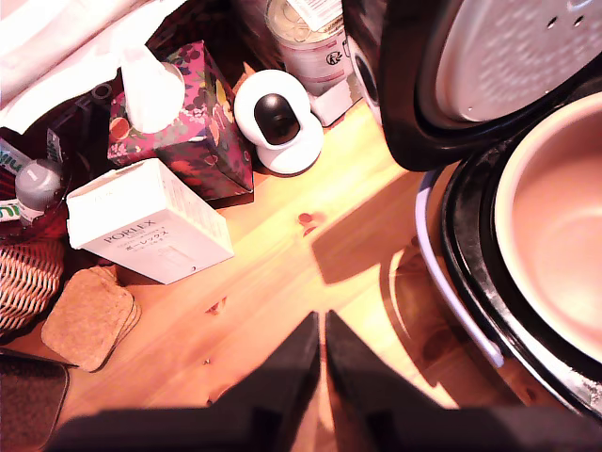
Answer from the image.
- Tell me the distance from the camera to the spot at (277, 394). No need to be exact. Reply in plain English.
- 0.08 m.
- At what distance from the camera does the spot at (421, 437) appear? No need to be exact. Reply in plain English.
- The depth is 0.05 m.
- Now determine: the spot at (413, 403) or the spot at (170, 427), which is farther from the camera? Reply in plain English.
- It would be the spot at (413, 403).
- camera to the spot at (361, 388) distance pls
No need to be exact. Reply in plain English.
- Roughly 0.08 m from the viewpoint.
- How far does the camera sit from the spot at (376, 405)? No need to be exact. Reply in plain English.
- Close to 0.08 m.
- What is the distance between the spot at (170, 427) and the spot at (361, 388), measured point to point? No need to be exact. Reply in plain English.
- My estimate is 0.04 m.
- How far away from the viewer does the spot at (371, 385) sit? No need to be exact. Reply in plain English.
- Approximately 0.09 m.
